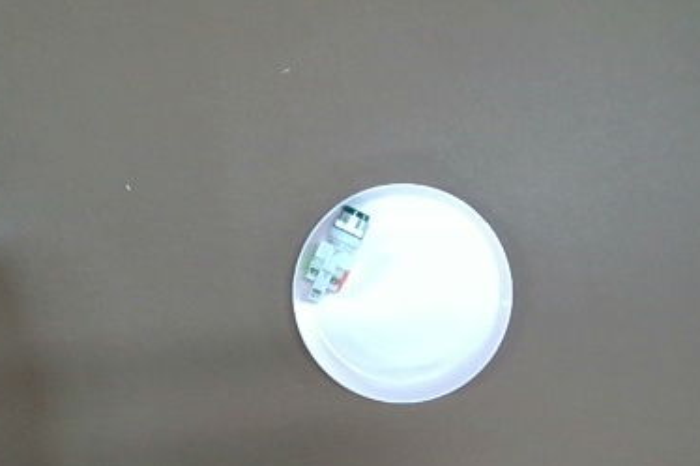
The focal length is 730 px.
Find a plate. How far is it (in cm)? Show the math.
Pixel: (416, 322)
Edges: (292, 293), (511, 293)
Span in pixels = 511 - 292 = 219 px
Physical span ~ 18.4 cm
Distance from the camera = focal length * physical span / span in pixels = 730 * 18.4 / 219 = 61.3 cm
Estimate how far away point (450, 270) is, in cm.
61.8
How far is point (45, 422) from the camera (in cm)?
64.0
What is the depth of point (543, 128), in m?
0.609
